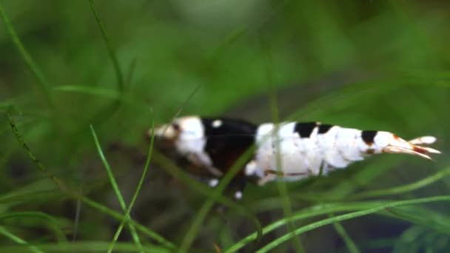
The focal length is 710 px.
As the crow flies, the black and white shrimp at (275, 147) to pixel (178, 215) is 1.6 centimeters.
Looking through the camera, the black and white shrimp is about 6.1 centimeters away.
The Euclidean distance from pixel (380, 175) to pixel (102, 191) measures 2.9 centimeters.
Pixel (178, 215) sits 7.2 centimeters from the camera.
